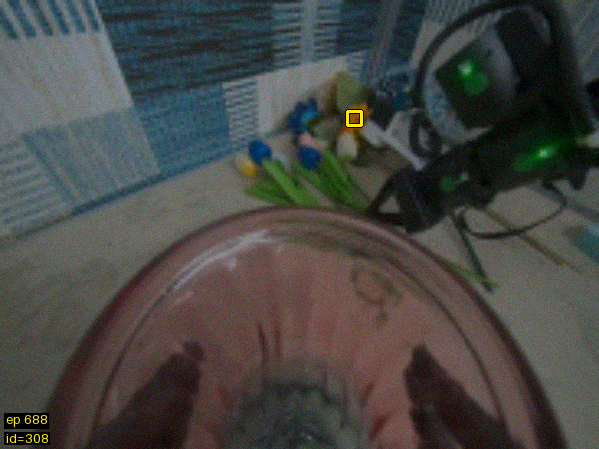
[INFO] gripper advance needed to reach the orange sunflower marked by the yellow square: 39cm.
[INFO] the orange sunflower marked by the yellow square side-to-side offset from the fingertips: Right by 10cm.
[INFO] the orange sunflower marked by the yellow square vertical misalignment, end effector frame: Up by 4cm.
